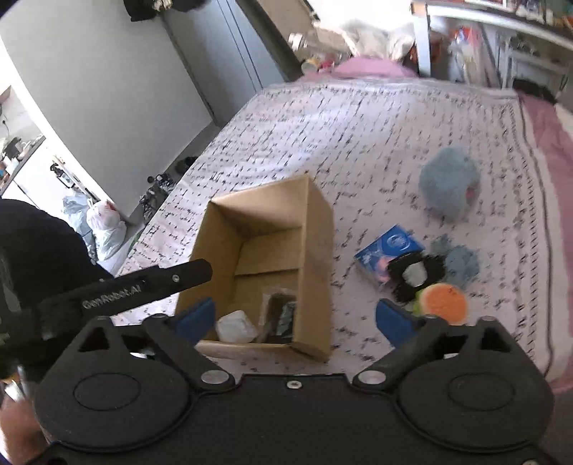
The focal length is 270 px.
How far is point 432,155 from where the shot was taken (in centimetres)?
39.2

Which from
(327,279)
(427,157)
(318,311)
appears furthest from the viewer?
(427,157)

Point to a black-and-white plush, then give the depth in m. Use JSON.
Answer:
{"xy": [415, 273], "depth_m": 0.269}

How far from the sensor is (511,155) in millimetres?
351

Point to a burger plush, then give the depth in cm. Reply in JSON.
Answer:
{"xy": [442, 302], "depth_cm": 23.9}

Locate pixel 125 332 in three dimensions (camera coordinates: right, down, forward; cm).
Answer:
(-5.7, 3.2, 7.2)

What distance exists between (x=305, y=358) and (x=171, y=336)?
20.8 centimetres

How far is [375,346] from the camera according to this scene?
0.861 feet

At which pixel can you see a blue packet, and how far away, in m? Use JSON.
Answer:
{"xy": [388, 250], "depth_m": 0.300}

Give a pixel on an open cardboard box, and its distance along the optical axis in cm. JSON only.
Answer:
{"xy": [318, 250], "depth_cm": 28.4}

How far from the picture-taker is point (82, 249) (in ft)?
2.86

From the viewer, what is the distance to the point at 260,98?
0.72 meters

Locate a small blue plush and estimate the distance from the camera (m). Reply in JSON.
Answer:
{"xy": [462, 260], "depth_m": 0.270}

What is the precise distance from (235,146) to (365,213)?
381 millimetres

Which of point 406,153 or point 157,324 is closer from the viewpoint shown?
point 157,324

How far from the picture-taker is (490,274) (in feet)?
0.87

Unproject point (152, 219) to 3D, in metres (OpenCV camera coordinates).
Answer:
(-0.314, -0.036, 0.531)

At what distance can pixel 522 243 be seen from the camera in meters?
0.27

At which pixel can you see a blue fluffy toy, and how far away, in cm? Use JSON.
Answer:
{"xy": [447, 182], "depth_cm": 27.9}

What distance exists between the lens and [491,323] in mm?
70

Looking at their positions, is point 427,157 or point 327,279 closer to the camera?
point 327,279

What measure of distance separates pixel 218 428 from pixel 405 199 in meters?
0.38

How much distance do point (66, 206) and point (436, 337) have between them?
1.71 meters
